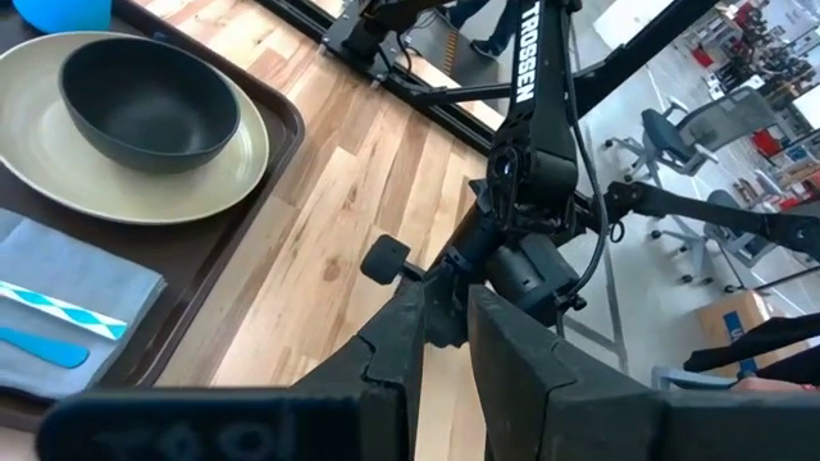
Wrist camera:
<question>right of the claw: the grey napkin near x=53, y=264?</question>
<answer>no</answer>
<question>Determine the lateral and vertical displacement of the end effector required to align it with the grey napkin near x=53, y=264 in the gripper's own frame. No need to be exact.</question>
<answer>Left by 31 cm / down by 9 cm.</answer>
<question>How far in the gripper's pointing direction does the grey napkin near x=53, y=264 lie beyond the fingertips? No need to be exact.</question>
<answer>About 22 cm.</answer>
